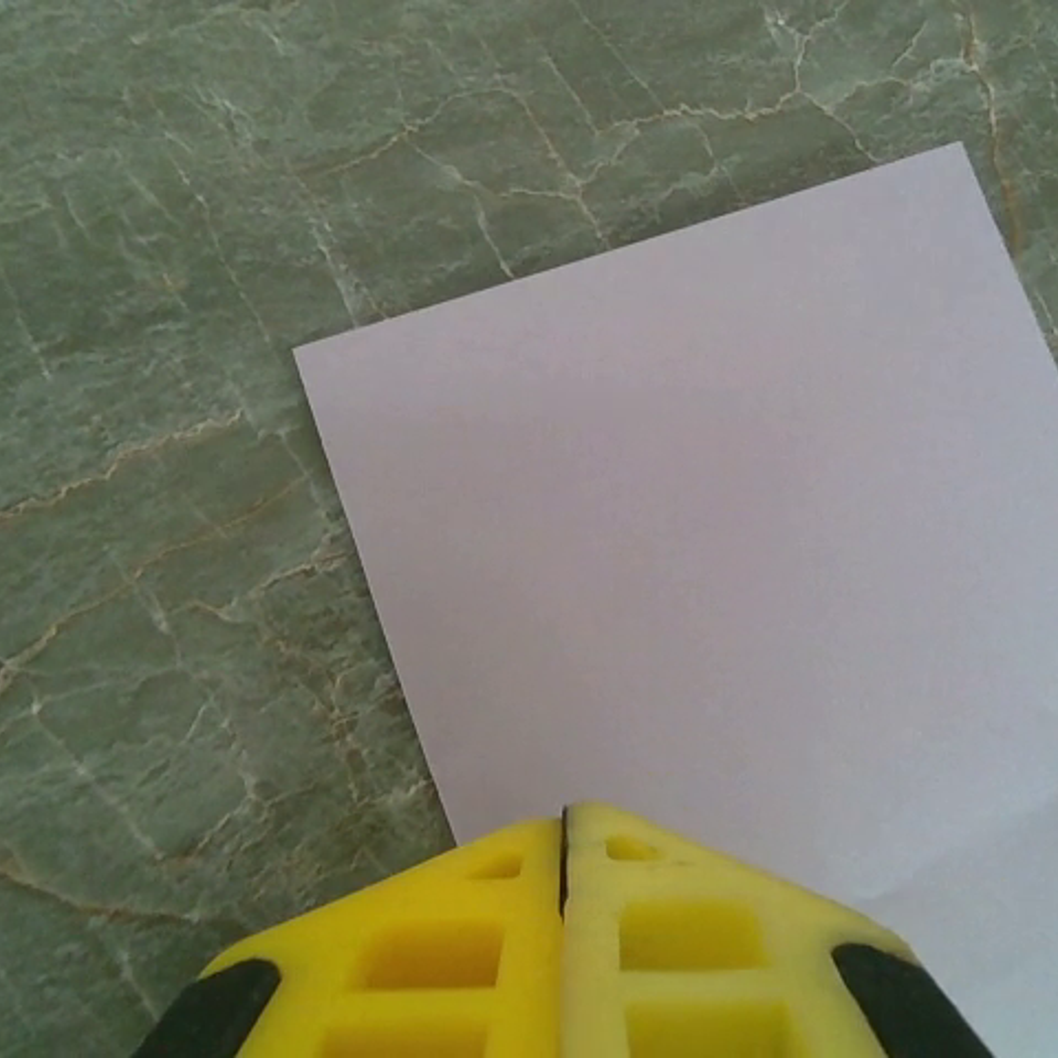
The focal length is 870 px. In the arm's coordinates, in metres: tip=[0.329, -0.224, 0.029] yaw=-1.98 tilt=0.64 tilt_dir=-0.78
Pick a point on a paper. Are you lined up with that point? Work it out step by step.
Paper: at (754, 508)
Where the gripper would land if lowered vertically: (543, 821)
Offset right in the image ≈ 0.030 m
Offset up in the image ≈ 0.041 m
Image right, in the arm's axes = (cos(yaw), sin(yaw)) = (cos(-1.98), sin(-1.98)) = (-0.398, -0.917)
Image up, in the arm's axes = (-sin(yaw), cos(yaw)) = (0.917, -0.398)
Move = offset right × image right + offset up × image up = 0.030 × (-0.398, -0.917) + 0.041 × (0.917, -0.398) = (0.026, -0.044) m
New position = tip + move = (0.329, -0.224) + (0.026, -0.044) = (0.355, -0.268) m
Length of the move = √(0.026² + (-0.044)²) = 0.051 m
Lined up (within 0.02 m)? 0.051 ≥ 0.02, so no
